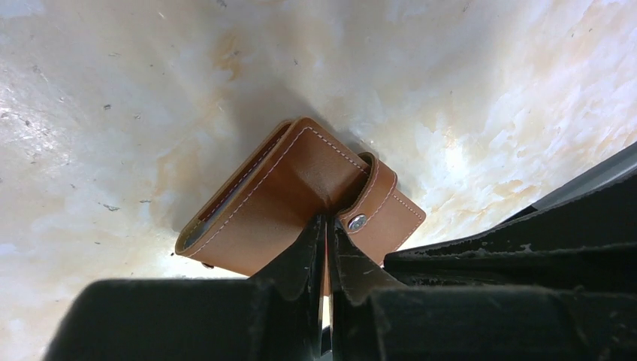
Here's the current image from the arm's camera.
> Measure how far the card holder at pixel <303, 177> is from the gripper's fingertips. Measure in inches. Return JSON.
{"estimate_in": 1.1}
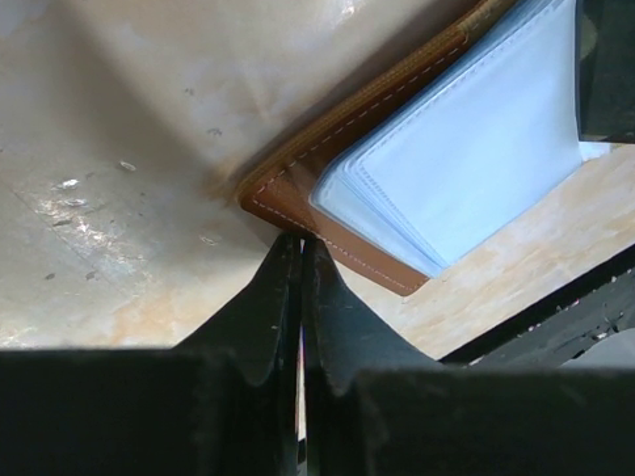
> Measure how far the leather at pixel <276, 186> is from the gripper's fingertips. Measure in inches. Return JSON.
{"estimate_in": 1.2}
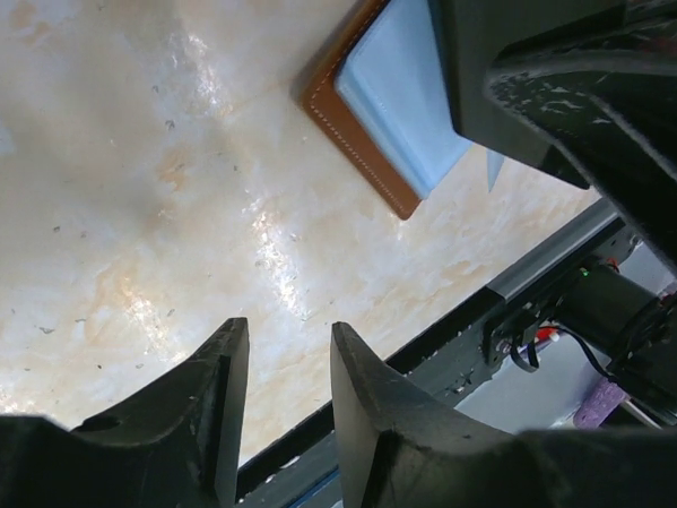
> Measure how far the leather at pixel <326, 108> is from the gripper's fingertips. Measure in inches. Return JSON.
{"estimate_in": 3.3}
